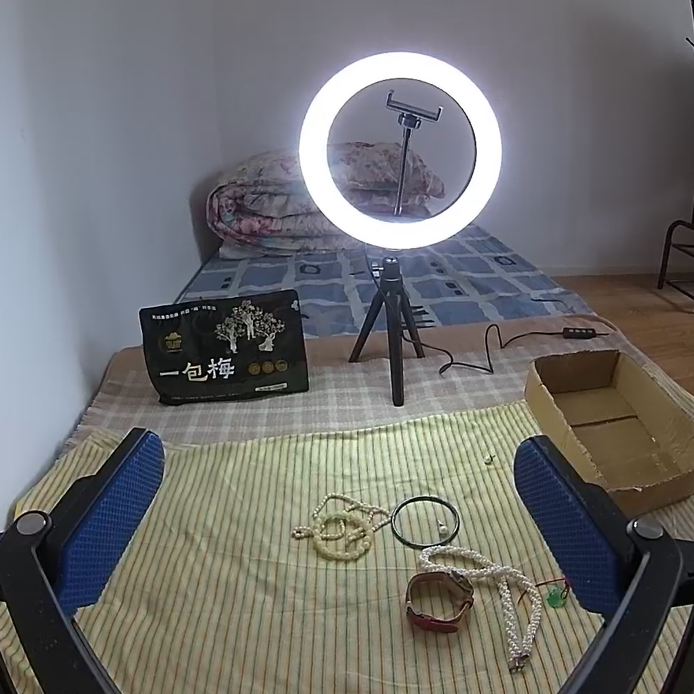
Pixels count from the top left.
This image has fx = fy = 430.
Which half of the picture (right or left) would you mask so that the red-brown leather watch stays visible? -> Left.
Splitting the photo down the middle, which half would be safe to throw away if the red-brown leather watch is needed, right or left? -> Left.
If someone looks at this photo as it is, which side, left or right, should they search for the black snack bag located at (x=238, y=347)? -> Left.
